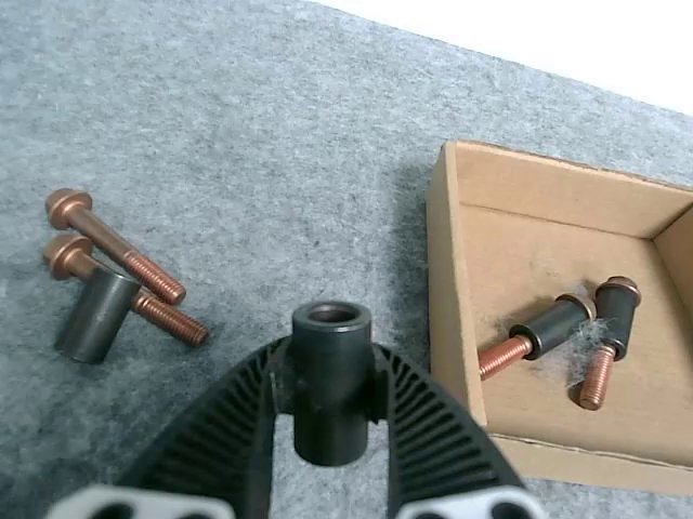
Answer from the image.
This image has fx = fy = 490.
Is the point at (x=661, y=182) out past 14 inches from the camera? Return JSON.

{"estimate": false}

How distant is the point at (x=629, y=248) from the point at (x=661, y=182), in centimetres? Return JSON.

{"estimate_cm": 4.1}

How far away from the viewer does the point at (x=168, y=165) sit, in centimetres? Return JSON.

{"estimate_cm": 25.3}

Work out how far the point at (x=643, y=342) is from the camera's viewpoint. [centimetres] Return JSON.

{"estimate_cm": 24.5}

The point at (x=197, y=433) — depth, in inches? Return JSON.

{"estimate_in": 3.4}

